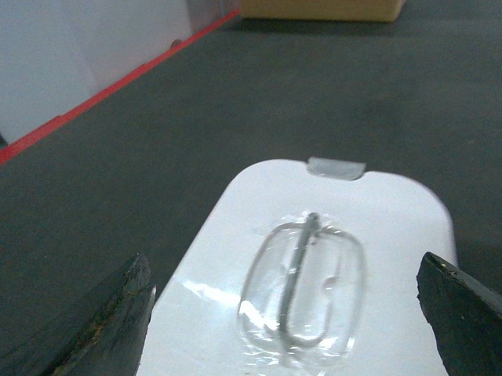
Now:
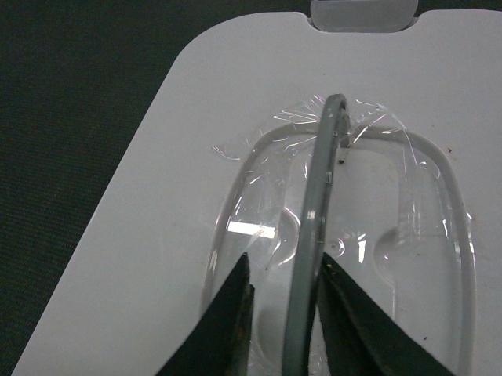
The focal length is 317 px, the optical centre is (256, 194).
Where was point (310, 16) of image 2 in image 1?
[307, 165]
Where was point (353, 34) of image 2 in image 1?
[326, 179]
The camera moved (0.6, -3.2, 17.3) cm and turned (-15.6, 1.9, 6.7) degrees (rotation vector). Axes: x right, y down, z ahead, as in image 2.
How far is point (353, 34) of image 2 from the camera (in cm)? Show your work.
Match in image 1: (326, 179)
Lens distortion: small
Without the rotation = (326, 179) rotated by (15.6, -1.9, -6.7) degrees = (311, 82)
Disparity in y = 82 - 34 = 48 px
Pixels from centre = 82 - 194 = -112 px
Depth = (focal length * move down - pixels from centre * move ahead) / disparity = (317 * (-3.2) - (-112) * 17.3) / 48 = (-1014.4 - (-1937.6)) / 48 = 923.2 / 48 = 19.2 cm
